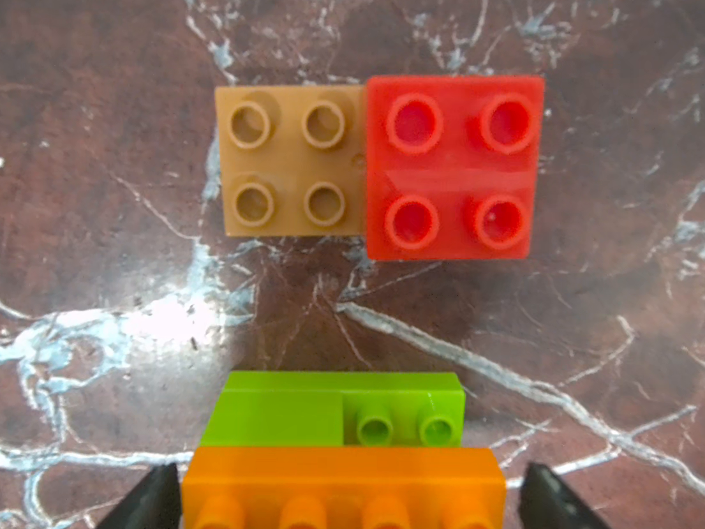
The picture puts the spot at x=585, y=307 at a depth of 12 cm.
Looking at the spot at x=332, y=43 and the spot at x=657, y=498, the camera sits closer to the spot at x=332, y=43.
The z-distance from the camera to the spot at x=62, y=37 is 10 cm.
